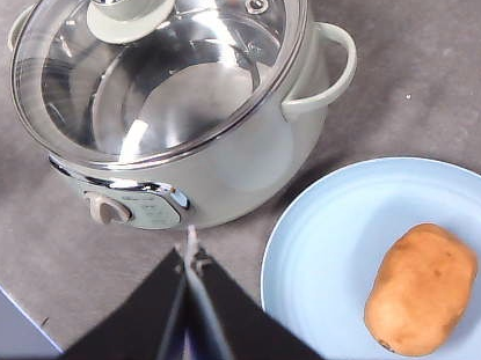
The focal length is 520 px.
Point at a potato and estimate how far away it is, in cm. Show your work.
Pixel: (417, 301)
Edge pixels: (398, 352), (444, 230)
Size in pixels = √((444 - 398)² + (352 - 230)²) = 130 px
True size ≈ 8.6 cm
Distance from the camera = focal length · true size / size in pixels = 520 · 8.6 / 130 = 34.4 cm
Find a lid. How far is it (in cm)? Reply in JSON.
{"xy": [93, 78], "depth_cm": 49.9}
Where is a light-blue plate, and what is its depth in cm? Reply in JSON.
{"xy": [330, 241], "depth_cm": 41.4}
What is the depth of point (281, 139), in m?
0.381
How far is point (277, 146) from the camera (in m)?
0.383
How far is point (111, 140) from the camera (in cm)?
49.1
